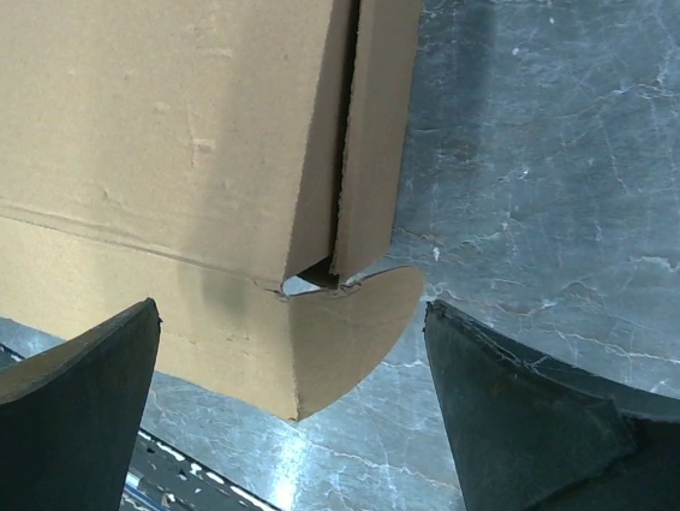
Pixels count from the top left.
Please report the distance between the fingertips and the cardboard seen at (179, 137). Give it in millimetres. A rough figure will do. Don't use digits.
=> Seventy-two millimetres.
